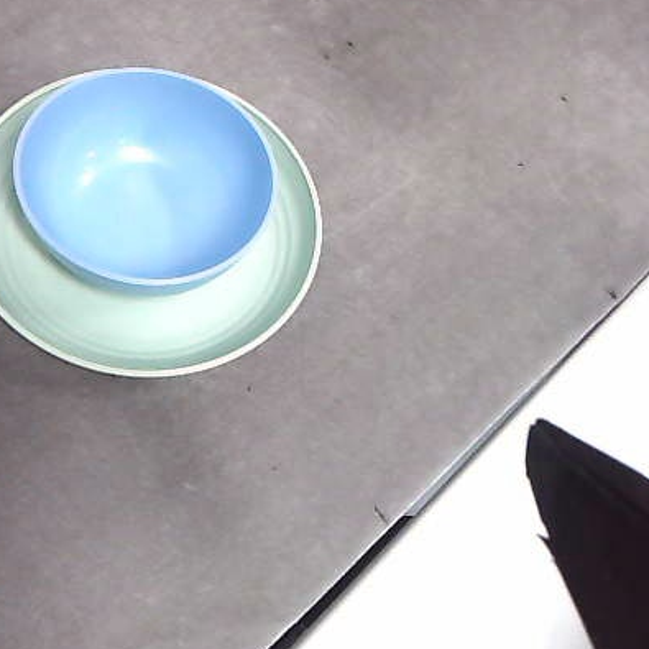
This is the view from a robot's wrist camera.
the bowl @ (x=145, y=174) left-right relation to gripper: left
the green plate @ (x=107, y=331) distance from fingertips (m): 0.284
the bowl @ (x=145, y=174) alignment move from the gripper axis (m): left: 0.066, down: 0.034
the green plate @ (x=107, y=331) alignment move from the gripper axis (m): left: 0.079, down: 0.101
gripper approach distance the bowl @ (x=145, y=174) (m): 0.332
